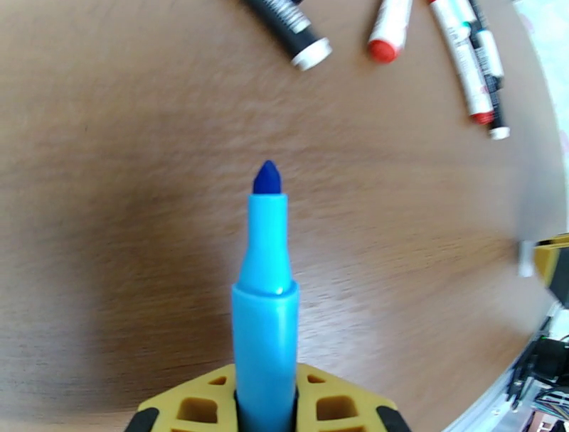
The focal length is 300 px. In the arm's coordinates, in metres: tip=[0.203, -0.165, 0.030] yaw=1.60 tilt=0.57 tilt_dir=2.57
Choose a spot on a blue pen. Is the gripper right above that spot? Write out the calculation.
Blue pen: pixel (264, 305)
Spot straight below the gripper: (252, 344)
Offset right in the picture: about -0.016 m, after correcting for the viewing angle (in raw pixels, the point is right of the landing spot)
Offset up in the picture: about 0.034 m
Picture right, in the arm's axes = (cos(yaw), sin(yaw)) = (cos(1.60), sin(1.60)) = (-0.029, 1.000)
Picture up, in the arm's axes = (-sin(yaw), cos(yaw)) = (-1.000, -0.029)
Move = offset right * picture right + offset up * picture up = -0.016 * (-0.029, 1.000) + 0.034 * (-1.000, -0.029) = (-0.034, -0.017) m
Goal = tip + move = (0.203, -0.165) + (-0.034, -0.017) = (0.169, -0.182) m
Distance to move = sqrt((-0.034)^2 + (-0.017)^2) = 0.038 m
Lined up (within 0.02 m)? 0.038 >= 0.02, so no
